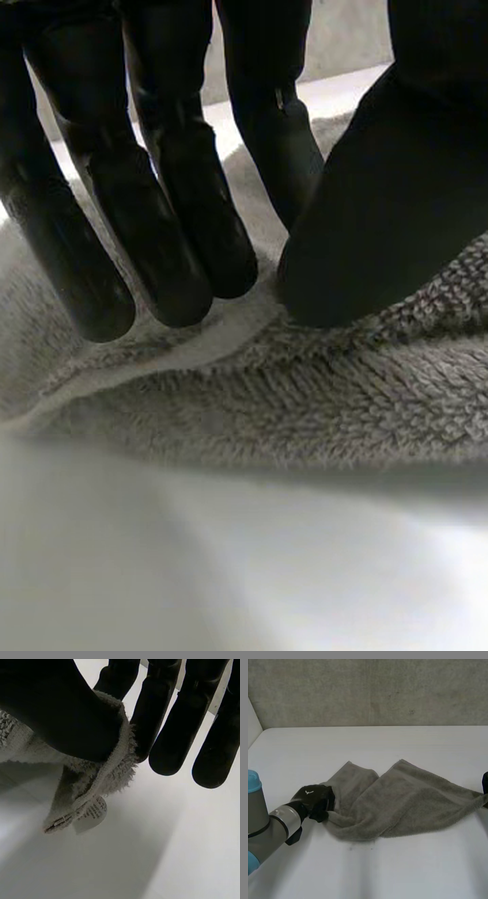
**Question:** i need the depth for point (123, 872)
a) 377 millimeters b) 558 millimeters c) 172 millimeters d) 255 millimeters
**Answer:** c

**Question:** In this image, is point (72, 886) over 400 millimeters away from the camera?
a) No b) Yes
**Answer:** a

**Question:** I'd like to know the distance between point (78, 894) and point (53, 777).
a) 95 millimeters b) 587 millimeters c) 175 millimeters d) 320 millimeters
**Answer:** a

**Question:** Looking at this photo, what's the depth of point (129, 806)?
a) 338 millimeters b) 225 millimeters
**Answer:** b

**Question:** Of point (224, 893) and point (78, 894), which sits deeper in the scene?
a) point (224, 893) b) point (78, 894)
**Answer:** a

